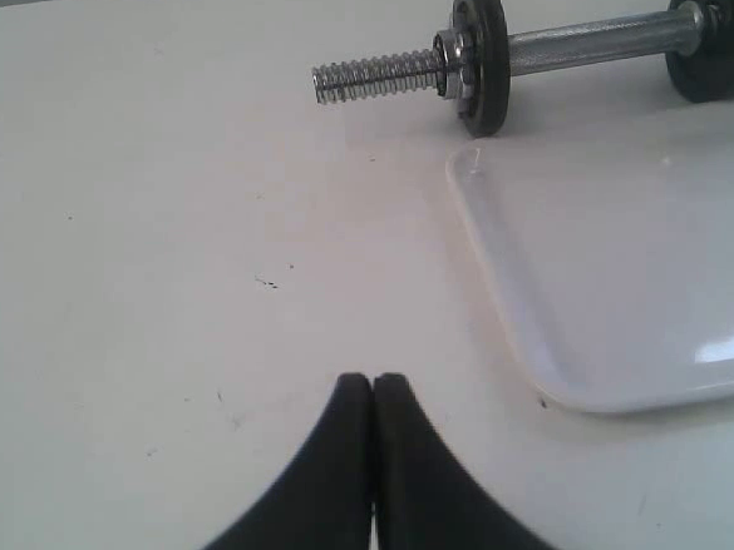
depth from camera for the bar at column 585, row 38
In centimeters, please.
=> 37.9
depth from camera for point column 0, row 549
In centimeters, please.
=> 26.0
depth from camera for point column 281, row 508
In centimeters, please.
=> 7.8
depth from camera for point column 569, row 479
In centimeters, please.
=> 25.8
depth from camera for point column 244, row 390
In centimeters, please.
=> 29.8
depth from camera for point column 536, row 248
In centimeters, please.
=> 33.7
